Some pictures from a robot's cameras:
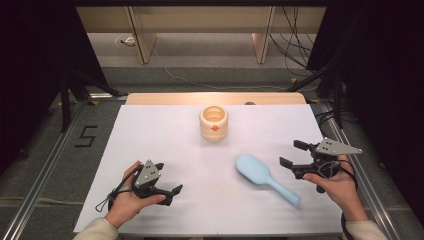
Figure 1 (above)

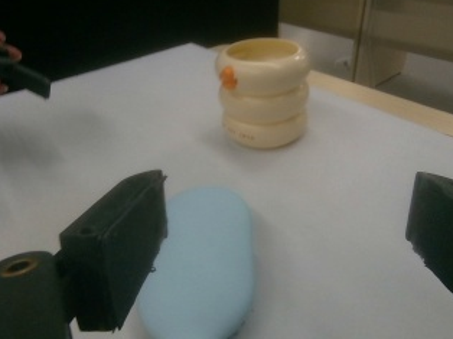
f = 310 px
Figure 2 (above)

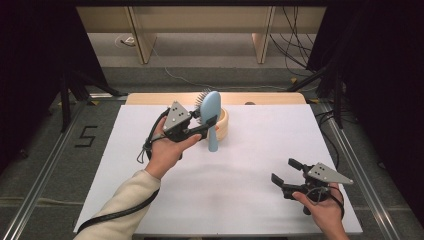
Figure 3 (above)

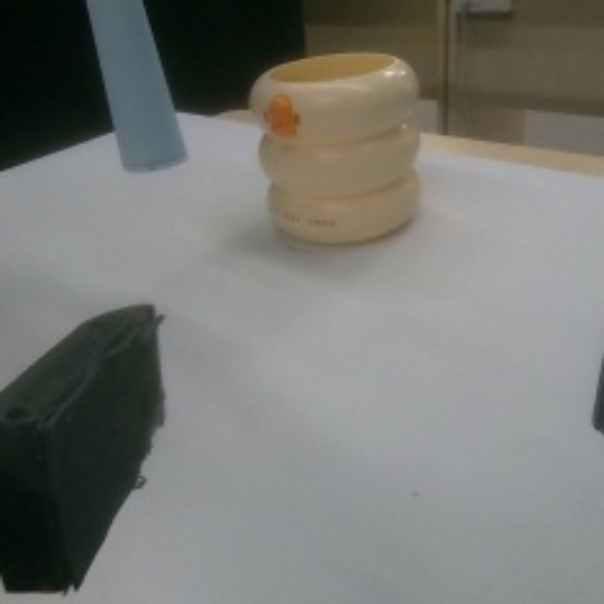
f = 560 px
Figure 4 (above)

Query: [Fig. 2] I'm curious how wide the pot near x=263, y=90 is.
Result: Measured across, the pot near x=263, y=90 comes to 3.7 in.
